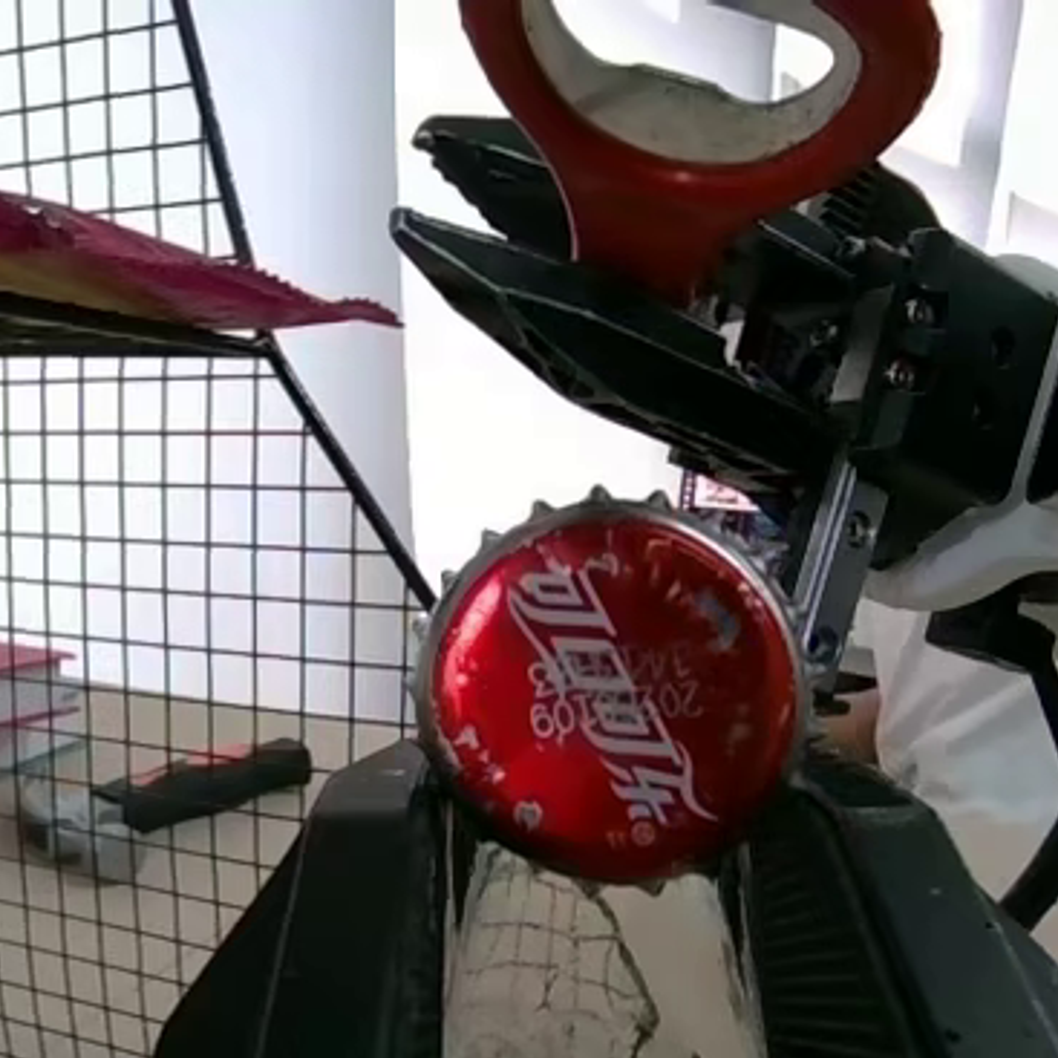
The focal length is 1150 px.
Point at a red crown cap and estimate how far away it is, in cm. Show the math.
Position in the image: (615, 687)
Edges: (448, 588), (774, 794)
Span in pixels = sqrt((774 - 448)^2 + (794 - 588)^2) = 386 px
True span: about 2.6 cm
Depth = focal length * true span / span in pixels = 1150 * 2.6 / 386 = 7.7 cm
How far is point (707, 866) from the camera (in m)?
0.076
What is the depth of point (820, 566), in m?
0.161
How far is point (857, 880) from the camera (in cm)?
6.8
